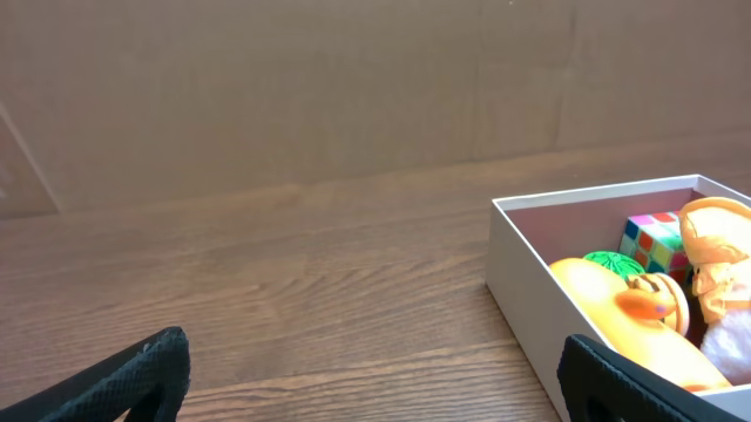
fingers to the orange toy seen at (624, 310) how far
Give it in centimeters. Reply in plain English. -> Looks like 21.5 cm.
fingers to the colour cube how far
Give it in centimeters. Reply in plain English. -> Looks like 32.5 cm.
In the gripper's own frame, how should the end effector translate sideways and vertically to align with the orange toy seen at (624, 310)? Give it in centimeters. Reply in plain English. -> Shift 15.7 cm right and 8.8 cm down.
